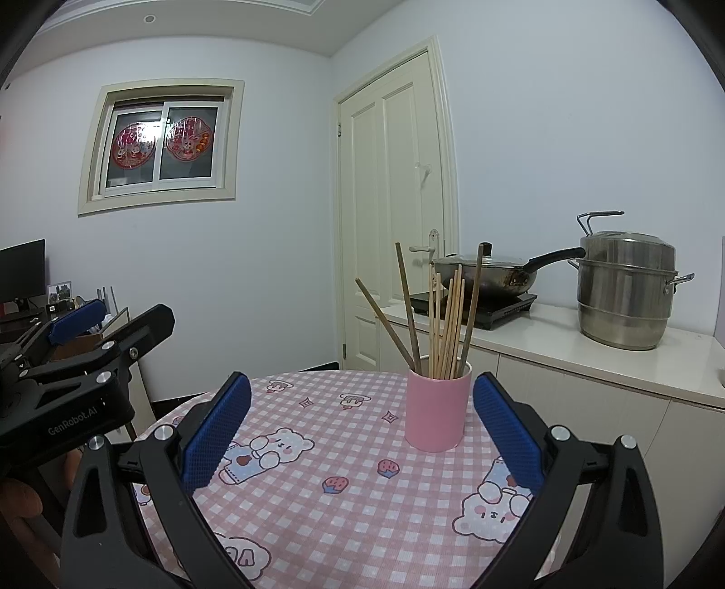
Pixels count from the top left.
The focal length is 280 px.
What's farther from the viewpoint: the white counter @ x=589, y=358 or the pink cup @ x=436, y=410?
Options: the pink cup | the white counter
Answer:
the white counter
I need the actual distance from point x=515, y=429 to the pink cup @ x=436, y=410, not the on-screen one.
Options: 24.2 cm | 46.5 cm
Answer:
24.2 cm
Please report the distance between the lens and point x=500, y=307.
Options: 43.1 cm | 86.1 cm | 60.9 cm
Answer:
60.9 cm
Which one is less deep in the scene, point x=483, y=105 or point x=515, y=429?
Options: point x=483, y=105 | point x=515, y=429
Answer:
point x=515, y=429
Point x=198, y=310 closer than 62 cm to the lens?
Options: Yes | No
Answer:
No
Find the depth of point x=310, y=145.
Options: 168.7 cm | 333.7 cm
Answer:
168.7 cm
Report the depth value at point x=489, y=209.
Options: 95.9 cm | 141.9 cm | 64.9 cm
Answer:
95.9 cm
